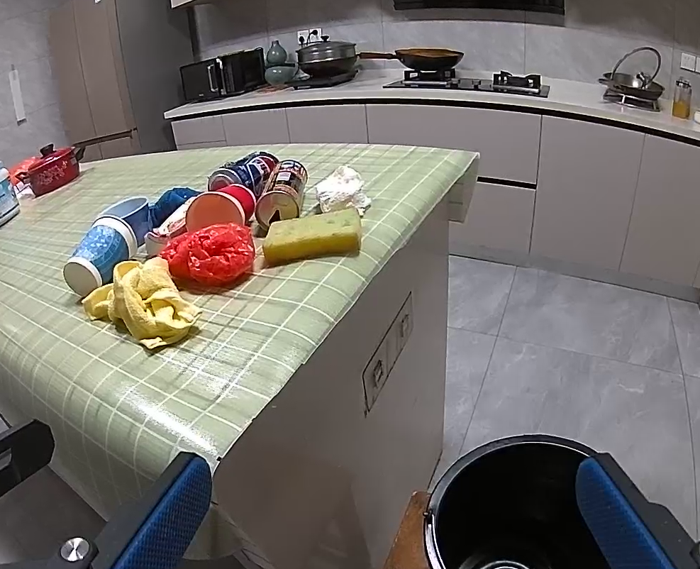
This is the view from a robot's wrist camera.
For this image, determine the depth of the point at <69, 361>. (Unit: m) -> 0.34 m
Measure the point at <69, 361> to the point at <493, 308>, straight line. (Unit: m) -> 1.62 m
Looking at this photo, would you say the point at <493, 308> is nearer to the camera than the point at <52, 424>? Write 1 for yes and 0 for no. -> 0
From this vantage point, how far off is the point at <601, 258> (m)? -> 1.72 m
